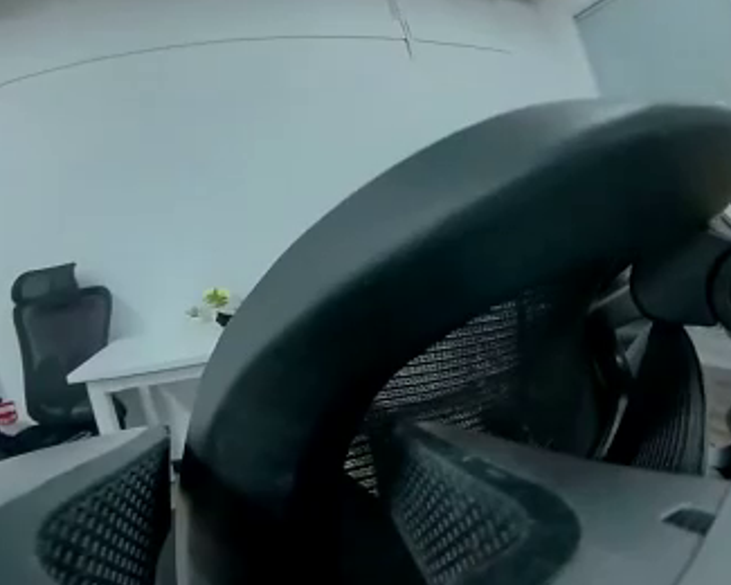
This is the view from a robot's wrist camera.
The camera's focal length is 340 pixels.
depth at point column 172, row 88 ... 139.9 centimetres
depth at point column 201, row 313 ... 147.8 centimetres
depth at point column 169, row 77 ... 138.9 centimetres
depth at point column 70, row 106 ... 118.3 centimetres
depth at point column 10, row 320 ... 115.6 centimetres
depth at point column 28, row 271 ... 113.8 centimetres
